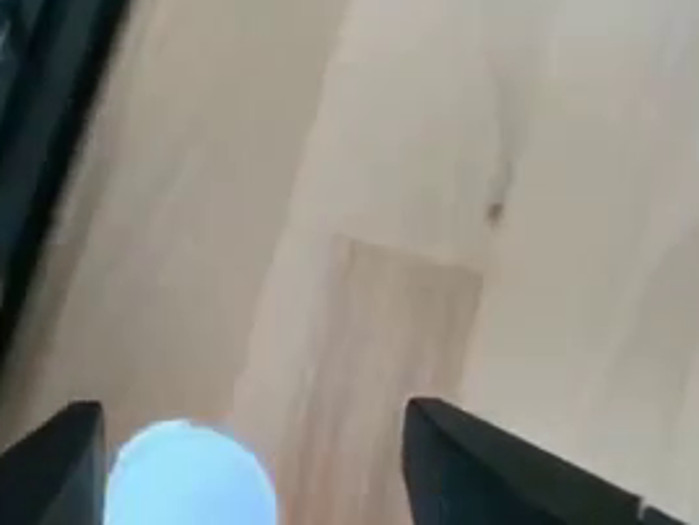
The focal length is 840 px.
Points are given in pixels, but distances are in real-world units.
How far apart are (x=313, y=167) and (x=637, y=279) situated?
77mm

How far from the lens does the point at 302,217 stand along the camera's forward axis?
0.20m

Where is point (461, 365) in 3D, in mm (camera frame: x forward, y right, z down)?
(195, 24, 23)

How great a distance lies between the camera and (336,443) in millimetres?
188

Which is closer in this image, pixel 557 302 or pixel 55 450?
pixel 55 450

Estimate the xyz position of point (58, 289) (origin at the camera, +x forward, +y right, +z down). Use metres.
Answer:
(0.190, -0.068, 0.006)

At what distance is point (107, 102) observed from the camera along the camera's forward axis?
0.20m

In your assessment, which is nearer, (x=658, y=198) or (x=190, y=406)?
(x=190, y=406)

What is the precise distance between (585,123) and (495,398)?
6.8cm

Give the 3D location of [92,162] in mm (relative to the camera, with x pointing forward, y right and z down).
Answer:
(197, -62, -24)

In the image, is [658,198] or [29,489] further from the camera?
[658,198]

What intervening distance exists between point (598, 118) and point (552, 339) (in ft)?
0.17

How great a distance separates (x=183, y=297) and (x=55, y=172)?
44 mm

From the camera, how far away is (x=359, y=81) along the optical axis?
0.681 ft

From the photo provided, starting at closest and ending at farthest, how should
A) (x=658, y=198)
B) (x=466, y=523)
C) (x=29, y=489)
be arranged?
1. (x=29, y=489)
2. (x=466, y=523)
3. (x=658, y=198)

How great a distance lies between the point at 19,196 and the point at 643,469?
0.15 metres

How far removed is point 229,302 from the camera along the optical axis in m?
0.19

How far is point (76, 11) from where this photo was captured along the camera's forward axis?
0.20 metres

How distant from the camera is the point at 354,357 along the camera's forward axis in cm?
19.3

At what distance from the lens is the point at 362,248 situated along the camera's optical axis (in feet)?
0.65

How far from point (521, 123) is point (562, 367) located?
0.06 meters

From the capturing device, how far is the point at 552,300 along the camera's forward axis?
20.0 centimetres

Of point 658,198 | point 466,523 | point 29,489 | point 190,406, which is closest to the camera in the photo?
point 29,489
